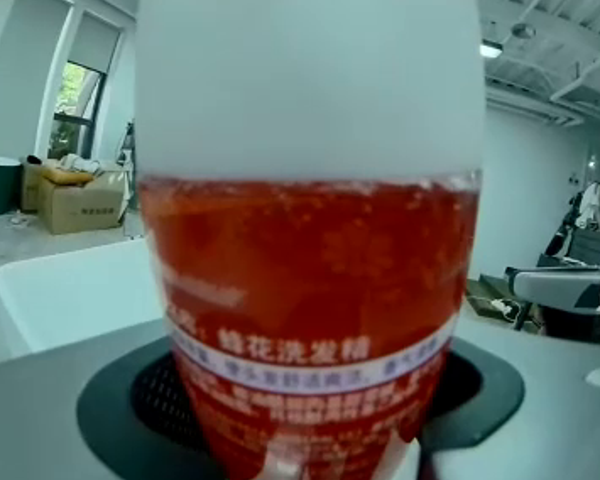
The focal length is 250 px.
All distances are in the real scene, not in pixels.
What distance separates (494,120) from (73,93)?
18.800ft

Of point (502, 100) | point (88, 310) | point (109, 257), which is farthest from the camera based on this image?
point (502, 100)

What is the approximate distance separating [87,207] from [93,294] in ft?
6.131

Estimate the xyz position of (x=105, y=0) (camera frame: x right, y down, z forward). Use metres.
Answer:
(-2.342, -2.682, 1.736)

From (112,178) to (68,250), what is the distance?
0.832 meters

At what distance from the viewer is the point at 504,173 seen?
9.589ft

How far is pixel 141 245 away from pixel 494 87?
155.89 inches

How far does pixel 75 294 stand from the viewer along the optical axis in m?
0.675

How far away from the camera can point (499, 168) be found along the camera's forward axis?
9.551 ft

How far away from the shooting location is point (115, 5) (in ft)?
6.137

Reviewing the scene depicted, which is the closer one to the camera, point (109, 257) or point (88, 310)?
point (88, 310)

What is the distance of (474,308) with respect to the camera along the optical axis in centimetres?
253.9

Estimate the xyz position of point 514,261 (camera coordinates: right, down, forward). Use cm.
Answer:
(317.9, 43.4, 320.1)

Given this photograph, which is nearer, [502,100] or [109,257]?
[109,257]

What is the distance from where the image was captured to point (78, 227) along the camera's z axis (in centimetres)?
197.9

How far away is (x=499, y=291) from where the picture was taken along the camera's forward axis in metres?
2.651

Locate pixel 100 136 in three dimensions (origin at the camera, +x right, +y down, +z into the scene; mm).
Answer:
(-2726, -1304, 2749)

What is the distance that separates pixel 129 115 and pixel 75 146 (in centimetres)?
90.3

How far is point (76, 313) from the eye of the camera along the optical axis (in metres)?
0.609

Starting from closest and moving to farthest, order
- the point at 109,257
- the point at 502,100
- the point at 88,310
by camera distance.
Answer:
the point at 88,310, the point at 109,257, the point at 502,100

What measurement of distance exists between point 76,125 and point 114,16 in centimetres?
158.6

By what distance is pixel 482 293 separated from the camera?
8.881 feet
